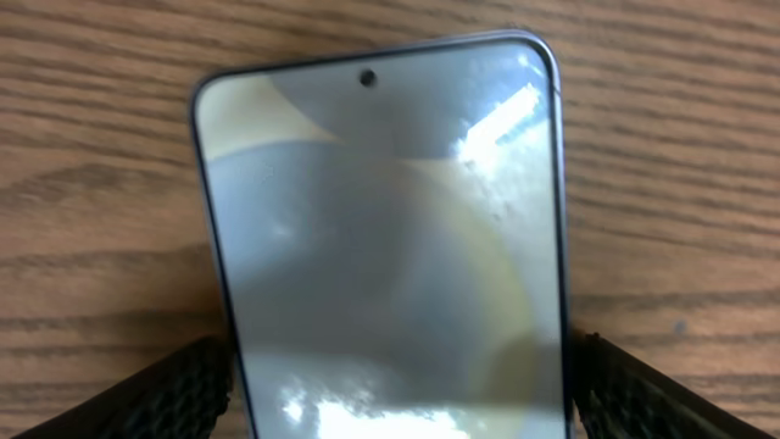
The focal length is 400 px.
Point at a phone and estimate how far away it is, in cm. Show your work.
Location: (380, 154)
Edge pixels: (213, 246), (564, 233)
Size in the image = sqrt((564 - 213)^2 + (246 - 233)^2) = 351 px
Real size: about 8.1 cm
Depth = focal length * real size / size in the image = 400 * 8.1 / 351 = 9.2 cm
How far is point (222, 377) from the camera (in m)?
0.096
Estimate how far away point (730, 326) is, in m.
0.097
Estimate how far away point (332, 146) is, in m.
0.086
